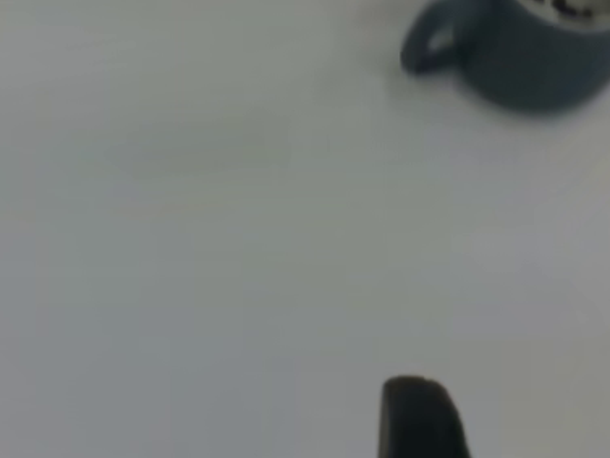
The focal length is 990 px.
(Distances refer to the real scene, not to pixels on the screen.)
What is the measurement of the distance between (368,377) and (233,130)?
151 mm

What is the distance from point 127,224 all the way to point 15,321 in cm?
7.5

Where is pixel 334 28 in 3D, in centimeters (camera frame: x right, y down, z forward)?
(1.6, -11.3, 55.9)

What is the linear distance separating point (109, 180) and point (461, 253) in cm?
18.9

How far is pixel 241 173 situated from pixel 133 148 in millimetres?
60

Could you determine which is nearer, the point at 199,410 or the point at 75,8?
the point at 199,410

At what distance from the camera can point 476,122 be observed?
0.544 metres

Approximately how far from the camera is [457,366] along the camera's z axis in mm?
497

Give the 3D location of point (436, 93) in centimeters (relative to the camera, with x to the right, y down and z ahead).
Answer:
(7.2, -7.5, 54.9)

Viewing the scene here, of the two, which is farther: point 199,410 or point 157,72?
point 157,72

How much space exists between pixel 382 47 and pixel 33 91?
0.195 m

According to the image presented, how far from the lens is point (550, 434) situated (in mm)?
489

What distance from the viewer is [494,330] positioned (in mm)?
505

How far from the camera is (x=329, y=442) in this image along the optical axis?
0.481m

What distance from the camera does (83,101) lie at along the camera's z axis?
1.756 ft

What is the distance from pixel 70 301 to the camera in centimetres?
49.7

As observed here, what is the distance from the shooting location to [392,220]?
1.712 ft

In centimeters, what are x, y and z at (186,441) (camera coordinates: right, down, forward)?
(-5.7, 10.2, 47.7)

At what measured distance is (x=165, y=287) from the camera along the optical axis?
19.78 inches

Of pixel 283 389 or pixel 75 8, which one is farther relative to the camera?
pixel 75 8

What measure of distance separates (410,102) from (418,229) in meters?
0.074
